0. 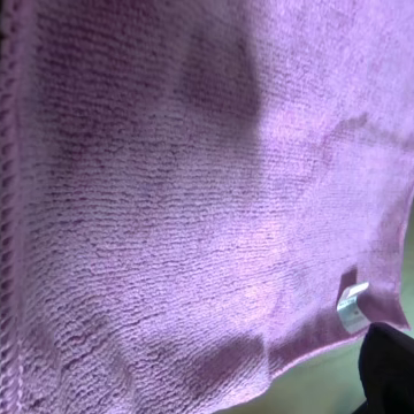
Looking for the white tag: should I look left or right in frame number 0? right
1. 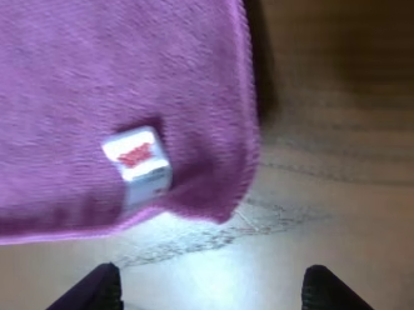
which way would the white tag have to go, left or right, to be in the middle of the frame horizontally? right
